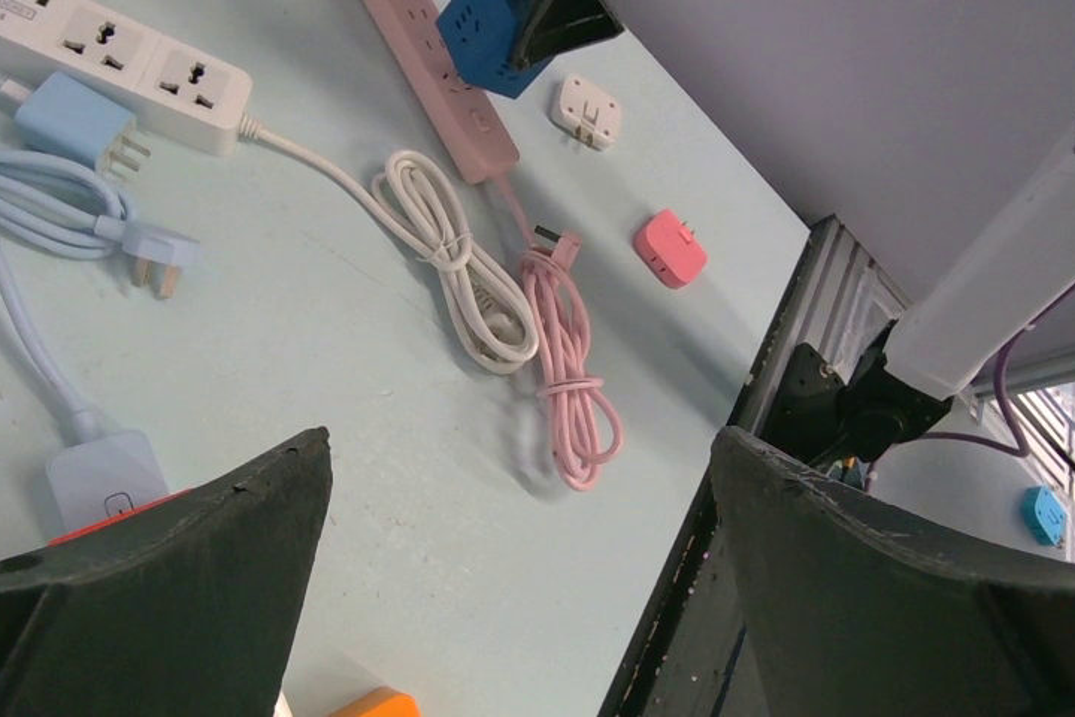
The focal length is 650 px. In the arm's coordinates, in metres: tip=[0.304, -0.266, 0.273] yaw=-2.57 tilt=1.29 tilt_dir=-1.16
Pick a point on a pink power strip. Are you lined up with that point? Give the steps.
Pink power strip: at (472, 130)
Where the gripper would land if it went straight down: (302, 546)
Error right in the picture ~ 0.082 m
Error up in the picture ~ 0.307 m
Picture right, in the arm's axes = (cos(yaw), sin(yaw)) = (cos(-2.57), sin(-2.57)) = (-0.841, -0.541)
Picture up, in the arm's axes = (-sin(yaw), cos(yaw)) = (0.541, -0.841)
Move = error right * picture right + error up * picture up = 0.082 * (-0.841, -0.541) + 0.307 * (0.541, -0.841) = (0.097, -0.303) m
New position = tip + move = (0.304, -0.266) + (0.097, -0.303) = (0.401, -0.569) m
Distance to move = sqrt(0.097**2 + (-0.303)**2) = 0.318 m
Lined up (within 0.02 m)? 0.318 >= 0.02, so no
